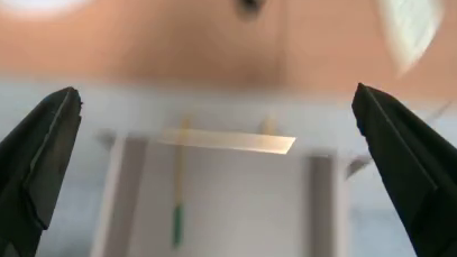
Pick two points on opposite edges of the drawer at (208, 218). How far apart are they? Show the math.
True size: about 33.9 cm
Opposite edges: (100, 217), (346, 220)
Size in pixels = sqrt((346 - 100)^2 + (220 - 217)^2) = 246 px
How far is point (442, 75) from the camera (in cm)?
29.3
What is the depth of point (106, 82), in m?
0.316
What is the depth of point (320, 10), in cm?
32.5
